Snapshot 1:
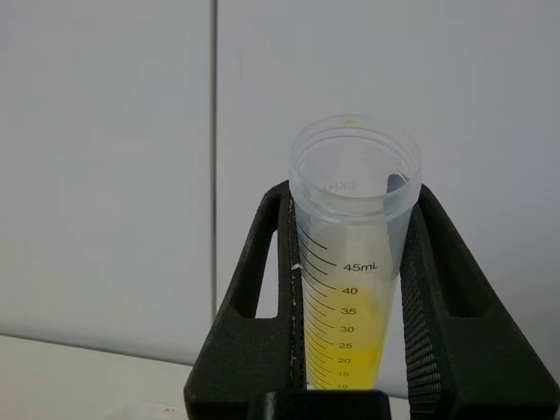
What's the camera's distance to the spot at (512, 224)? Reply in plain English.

About 0.308 m.

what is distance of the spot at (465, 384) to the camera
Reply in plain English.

Estimated at 0.066 m.

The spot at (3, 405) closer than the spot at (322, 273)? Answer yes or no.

No

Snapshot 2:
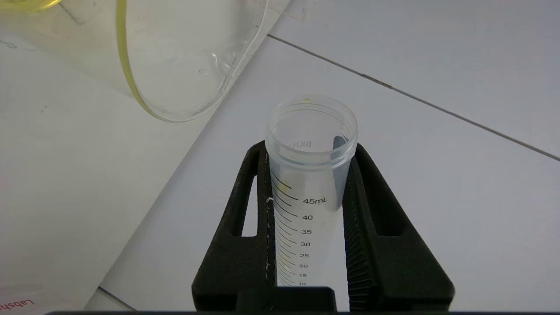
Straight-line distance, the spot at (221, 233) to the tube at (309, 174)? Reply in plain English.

I'd say 0.051 m.

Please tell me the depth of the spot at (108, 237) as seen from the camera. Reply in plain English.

It's 0.284 m away.

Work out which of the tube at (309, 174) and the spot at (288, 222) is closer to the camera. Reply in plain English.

It looks like the tube at (309, 174) is nearer.

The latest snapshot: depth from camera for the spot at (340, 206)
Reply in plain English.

Somewhere near 0.166 m.

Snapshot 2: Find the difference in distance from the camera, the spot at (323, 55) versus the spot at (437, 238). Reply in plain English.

Estimated 0.082 m.

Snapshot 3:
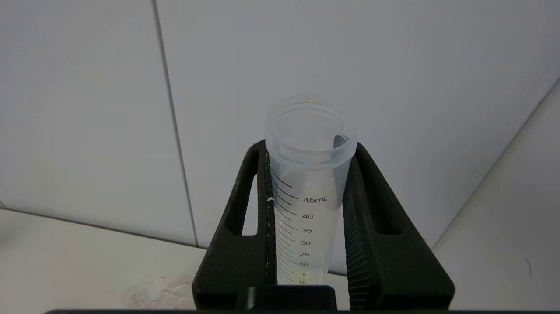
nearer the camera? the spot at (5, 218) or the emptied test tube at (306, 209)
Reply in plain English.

Looks like the emptied test tube at (306, 209).

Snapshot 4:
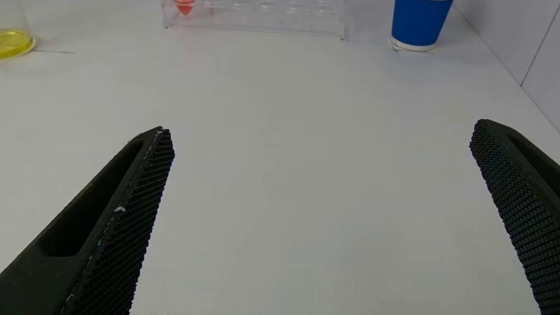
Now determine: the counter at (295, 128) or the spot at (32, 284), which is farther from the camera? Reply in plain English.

The counter at (295, 128) lies farther out.

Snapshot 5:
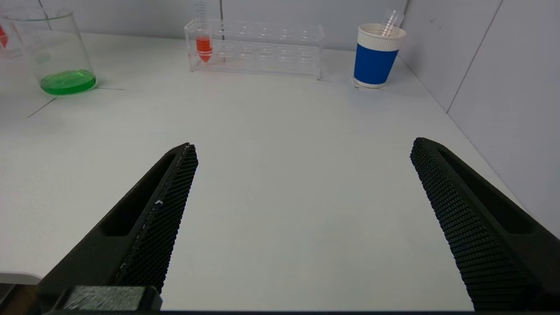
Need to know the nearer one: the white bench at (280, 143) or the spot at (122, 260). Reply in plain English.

The spot at (122, 260) sits closer.

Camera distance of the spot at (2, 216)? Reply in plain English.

Depth: 0.252 m.

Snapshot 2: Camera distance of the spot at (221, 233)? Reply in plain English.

That's 0.117 m.

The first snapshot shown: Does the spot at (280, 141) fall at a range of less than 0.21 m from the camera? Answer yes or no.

No

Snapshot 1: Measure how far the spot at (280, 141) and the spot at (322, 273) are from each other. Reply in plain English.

The distance is about 0.205 m.

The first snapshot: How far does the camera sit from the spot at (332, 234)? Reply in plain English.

Looks like 0.103 m.

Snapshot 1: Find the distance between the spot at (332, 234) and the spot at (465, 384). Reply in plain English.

The distance is about 0.047 m.

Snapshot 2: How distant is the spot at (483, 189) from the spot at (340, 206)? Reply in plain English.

Best guess: 0.290 m.

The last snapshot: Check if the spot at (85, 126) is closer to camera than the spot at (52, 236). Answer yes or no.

No

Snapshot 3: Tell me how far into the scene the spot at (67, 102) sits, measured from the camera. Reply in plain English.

Roughly 0.373 m.

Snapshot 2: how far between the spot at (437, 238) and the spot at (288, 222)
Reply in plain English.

roughly 0.254 m

